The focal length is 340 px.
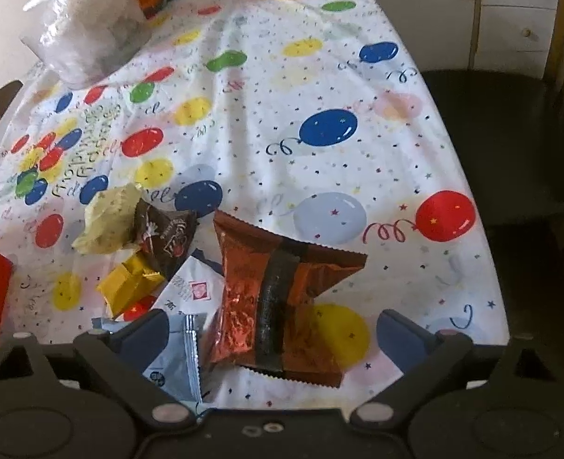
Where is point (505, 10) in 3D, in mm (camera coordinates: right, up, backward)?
(492, 476, -526)

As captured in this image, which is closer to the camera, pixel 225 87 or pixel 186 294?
pixel 186 294

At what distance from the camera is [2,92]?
0.633 m

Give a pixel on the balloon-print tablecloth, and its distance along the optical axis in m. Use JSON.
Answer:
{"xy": [282, 100], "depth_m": 0.312}

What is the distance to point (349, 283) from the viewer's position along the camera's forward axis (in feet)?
0.700

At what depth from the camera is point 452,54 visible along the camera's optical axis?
0.651 meters

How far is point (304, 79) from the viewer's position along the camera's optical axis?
32.0 cm

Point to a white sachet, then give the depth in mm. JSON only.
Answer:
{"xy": [193, 288], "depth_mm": 222}

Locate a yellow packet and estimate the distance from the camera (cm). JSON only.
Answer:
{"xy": [127, 282], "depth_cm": 23.0}

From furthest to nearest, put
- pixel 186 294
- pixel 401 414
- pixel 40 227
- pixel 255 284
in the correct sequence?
pixel 40 227 → pixel 186 294 → pixel 255 284 → pixel 401 414

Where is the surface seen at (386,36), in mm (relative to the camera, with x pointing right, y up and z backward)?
(116, 211, -327)

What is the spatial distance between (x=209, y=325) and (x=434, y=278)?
0.466ft

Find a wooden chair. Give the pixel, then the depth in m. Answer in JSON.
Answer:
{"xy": [561, 124], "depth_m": 0.563}

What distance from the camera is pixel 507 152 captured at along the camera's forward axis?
1.857 feet

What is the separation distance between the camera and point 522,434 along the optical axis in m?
0.043

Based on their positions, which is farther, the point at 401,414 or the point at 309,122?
the point at 309,122

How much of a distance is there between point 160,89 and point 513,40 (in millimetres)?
770

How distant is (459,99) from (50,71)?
86.0cm

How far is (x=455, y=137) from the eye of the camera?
609 mm

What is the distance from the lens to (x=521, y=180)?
0.532 meters

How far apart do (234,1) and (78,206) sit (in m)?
0.398

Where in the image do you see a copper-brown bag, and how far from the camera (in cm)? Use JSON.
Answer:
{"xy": [273, 288], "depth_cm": 16.1}
